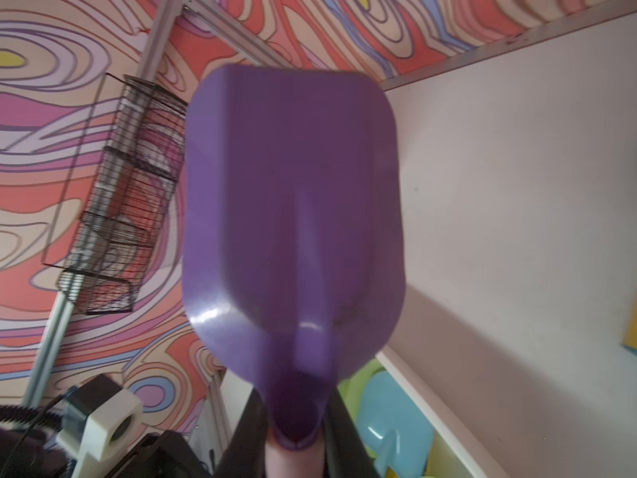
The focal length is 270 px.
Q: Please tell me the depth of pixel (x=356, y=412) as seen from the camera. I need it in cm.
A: 31.5 cm
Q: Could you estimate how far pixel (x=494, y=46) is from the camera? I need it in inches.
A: 14.5 in
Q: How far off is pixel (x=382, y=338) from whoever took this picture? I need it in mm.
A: 82 mm
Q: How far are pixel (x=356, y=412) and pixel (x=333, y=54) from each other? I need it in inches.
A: 22.2 in
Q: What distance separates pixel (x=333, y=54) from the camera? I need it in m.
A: 0.526 m
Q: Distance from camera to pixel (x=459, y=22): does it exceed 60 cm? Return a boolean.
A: false
